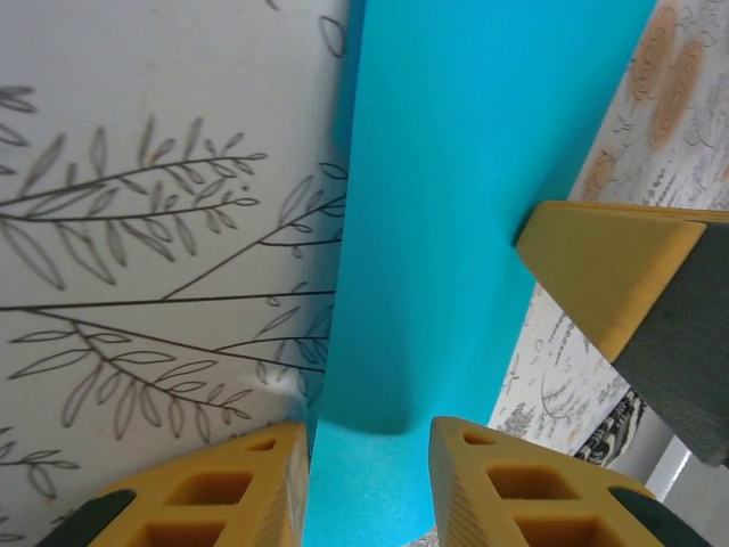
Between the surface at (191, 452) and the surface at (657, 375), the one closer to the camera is the surface at (191, 452).
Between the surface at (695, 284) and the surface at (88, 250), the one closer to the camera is the surface at (88, 250).
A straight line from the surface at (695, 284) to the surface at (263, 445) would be 9cm long.
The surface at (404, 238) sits 9cm from the camera.
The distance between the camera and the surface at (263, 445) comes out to 8cm.
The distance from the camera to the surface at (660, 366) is 10cm.
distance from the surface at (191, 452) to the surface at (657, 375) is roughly 10cm
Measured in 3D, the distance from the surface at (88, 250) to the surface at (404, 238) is 6cm.
